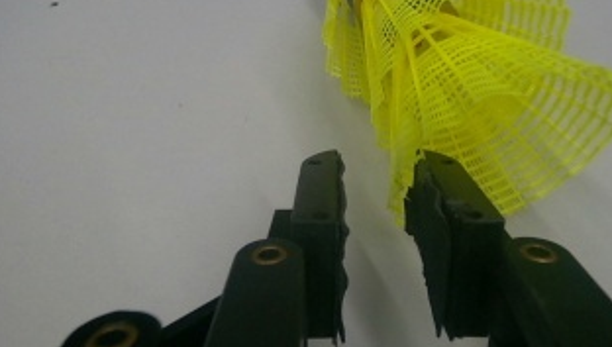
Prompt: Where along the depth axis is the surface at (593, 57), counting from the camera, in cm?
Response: Approx. 16.7 cm.

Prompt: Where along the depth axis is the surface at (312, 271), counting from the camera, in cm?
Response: Approx. 7.4 cm.

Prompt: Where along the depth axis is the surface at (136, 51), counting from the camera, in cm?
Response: Approx. 17.4 cm.

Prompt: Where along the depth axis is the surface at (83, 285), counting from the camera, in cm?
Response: Approx. 12.9 cm.

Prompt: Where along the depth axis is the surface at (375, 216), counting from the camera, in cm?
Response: Approx. 13.6 cm.

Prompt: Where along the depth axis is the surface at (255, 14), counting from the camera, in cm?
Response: Approx. 18.4 cm.

